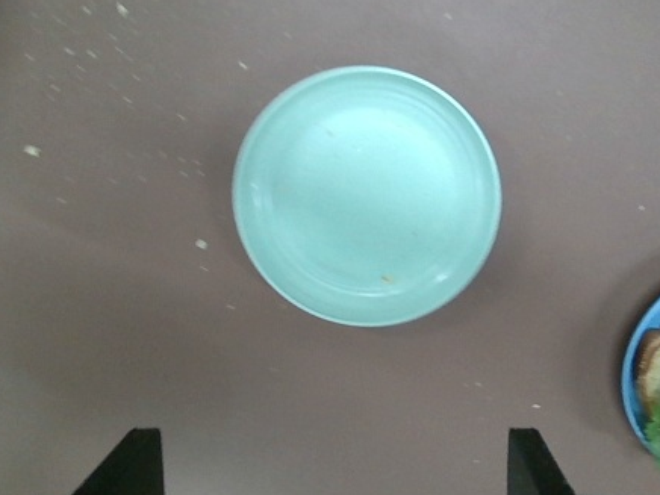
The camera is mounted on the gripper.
Query: The surface at (232, 226) is how far from the surface at (565, 44) in metres?
Result: 0.291 meters
Query: depth of the surface at (152, 203)
Report lengths in metres.
Result: 0.481 meters
Query: The surface at (271, 232) — depth in metres?
Result: 0.466 meters
Query: What is the distance between the camera and the surface at (539, 486) in metres?
Result: 0.119 meters
Query: From the camera, how far is the surface at (74, 417) in metres?
Result: 0.547 meters
